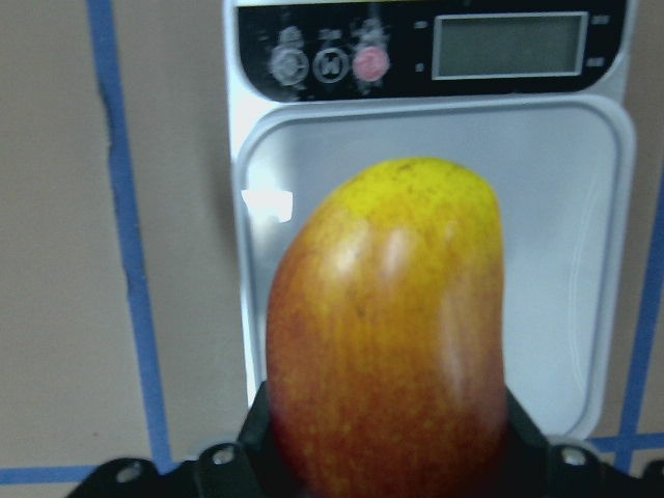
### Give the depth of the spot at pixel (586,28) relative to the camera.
About 17.5 cm from the camera.

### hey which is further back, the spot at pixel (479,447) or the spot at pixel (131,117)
The spot at pixel (131,117) is deeper.

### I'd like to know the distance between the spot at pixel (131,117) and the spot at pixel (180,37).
Just about 3.7 cm.

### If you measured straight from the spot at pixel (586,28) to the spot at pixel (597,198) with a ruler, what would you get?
Close to 6.8 cm.

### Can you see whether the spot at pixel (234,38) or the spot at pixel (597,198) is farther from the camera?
I'd go with the spot at pixel (597,198).

